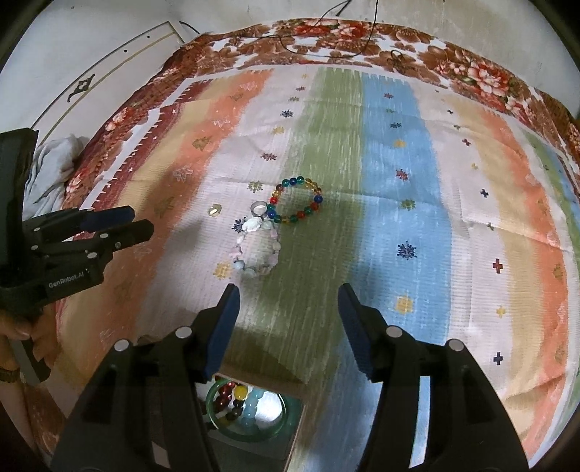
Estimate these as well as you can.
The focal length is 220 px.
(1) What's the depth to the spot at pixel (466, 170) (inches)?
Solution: 10.1 in
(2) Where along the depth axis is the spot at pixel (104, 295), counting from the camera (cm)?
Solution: 22.2 cm
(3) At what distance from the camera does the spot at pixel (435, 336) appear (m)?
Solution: 0.172 m
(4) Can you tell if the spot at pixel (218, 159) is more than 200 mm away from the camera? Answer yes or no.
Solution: Yes
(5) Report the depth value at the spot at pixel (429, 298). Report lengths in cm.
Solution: 19.1 cm
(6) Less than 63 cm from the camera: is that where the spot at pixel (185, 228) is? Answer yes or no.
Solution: Yes
